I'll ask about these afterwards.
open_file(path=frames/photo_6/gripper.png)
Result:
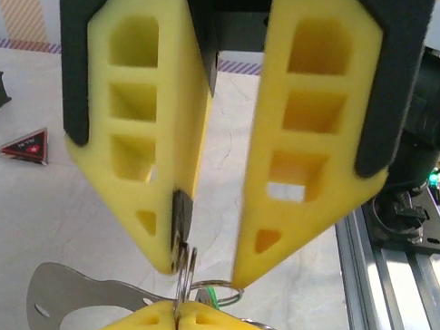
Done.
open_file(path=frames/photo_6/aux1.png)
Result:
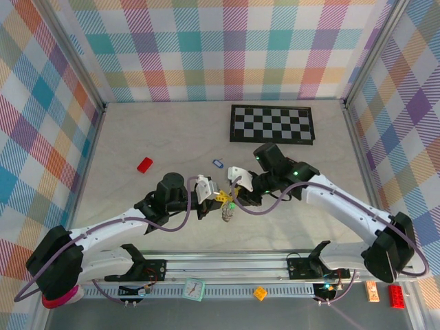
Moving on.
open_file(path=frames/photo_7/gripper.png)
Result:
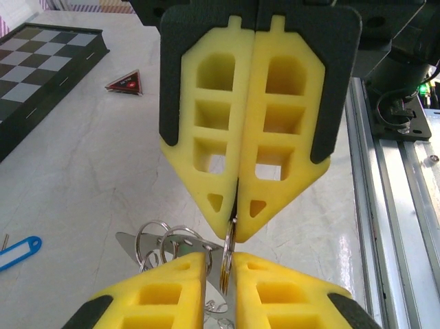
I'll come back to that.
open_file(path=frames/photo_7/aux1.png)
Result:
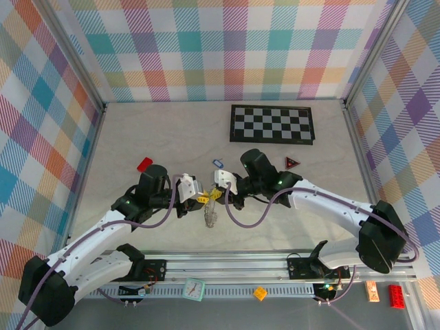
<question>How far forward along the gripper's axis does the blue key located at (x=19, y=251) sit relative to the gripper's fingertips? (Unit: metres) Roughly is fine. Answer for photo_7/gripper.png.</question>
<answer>0.15 metres</answer>
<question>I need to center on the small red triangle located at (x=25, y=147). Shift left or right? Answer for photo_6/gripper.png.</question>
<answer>left</answer>
